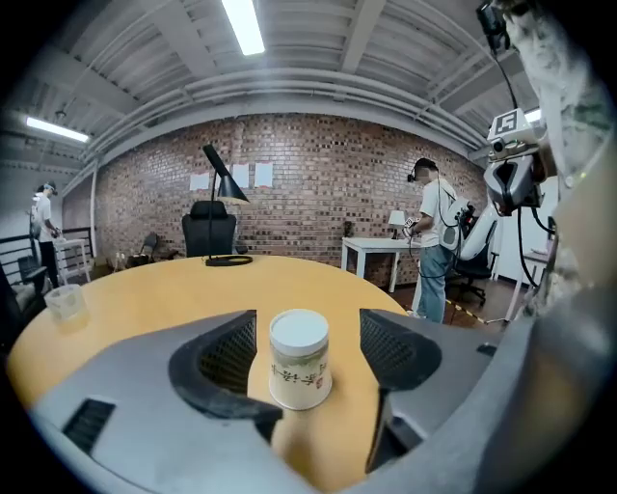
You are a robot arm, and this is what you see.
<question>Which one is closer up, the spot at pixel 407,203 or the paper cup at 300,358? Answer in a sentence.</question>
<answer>In this photo, of the spot at pixel 407,203 and the paper cup at 300,358, the one closer to the camera is the paper cup at 300,358.</answer>
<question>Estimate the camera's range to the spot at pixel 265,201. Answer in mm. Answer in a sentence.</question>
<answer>The spot at pixel 265,201 is at a depth of 1614 millimeters.</answer>
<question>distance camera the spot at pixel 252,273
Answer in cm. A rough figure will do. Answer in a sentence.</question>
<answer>Relative to the camera, the spot at pixel 252,273 sits at a depth of 49 centimeters.</answer>
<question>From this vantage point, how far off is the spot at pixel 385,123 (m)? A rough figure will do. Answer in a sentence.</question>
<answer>Along the camera's viewing axis, the spot at pixel 385,123 is 1.54 meters out.</answer>
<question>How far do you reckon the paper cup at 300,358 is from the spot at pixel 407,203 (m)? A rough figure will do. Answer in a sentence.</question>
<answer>A straight line from the paper cup at 300,358 to the spot at pixel 407,203 would be 2.24 meters long.</answer>
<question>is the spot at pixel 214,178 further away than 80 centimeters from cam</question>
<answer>nope</answer>
